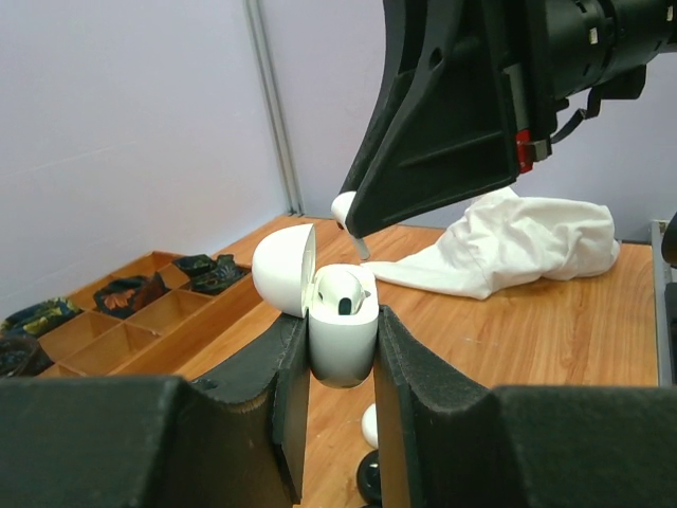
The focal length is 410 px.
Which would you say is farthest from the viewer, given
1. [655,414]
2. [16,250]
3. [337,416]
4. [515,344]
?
[16,250]

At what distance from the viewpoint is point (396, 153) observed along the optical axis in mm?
182

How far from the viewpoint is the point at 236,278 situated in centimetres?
58.9

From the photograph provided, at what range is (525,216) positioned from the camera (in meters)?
0.552

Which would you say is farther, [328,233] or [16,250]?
[328,233]

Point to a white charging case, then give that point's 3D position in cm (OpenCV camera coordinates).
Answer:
[341, 341], at (-0.1, 2.2, 11.1)

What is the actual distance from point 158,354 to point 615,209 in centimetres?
71.7

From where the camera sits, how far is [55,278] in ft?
2.016

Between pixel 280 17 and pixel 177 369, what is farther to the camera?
pixel 280 17

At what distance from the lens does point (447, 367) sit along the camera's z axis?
8.7 centimetres

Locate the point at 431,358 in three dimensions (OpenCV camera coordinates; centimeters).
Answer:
(1.9, 2.2, 9.2)

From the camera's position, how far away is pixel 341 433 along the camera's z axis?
1.234ft

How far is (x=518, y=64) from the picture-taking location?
18.0 centimetres

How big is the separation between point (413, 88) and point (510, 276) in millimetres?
398

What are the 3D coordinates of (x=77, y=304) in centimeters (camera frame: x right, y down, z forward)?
(-40.5, 7.0, 61.9)

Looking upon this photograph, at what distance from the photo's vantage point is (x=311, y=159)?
3.149 ft

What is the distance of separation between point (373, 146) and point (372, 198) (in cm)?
3.0

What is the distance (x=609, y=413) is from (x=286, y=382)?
58 mm
